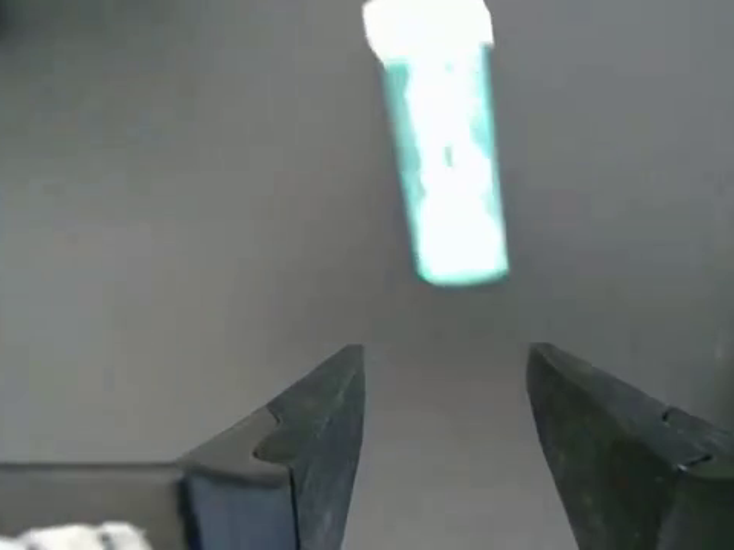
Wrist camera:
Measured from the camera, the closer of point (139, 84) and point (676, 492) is point (676, 492).
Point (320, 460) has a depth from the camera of 2.7 inches.
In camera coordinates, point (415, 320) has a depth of 5.5 inches.
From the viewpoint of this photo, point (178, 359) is 5.9 inches away.
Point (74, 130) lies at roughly 5.6 inches from the camera.
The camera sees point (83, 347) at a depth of 6.1 inches.
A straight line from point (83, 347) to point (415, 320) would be 4.0 inches long.
